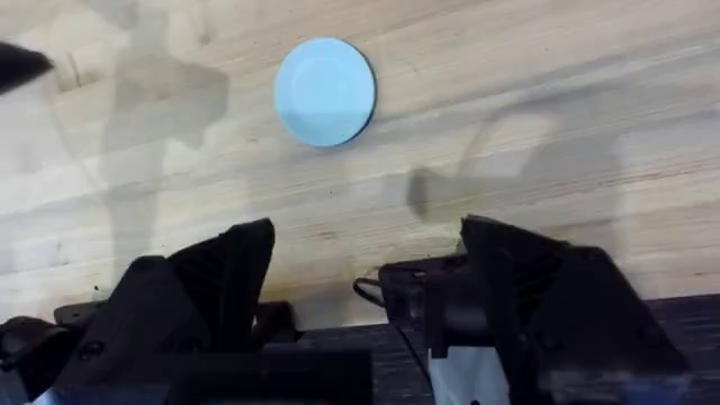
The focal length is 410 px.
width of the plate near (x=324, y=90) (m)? 0.117 m
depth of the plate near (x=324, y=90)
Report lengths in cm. 44.5 cm
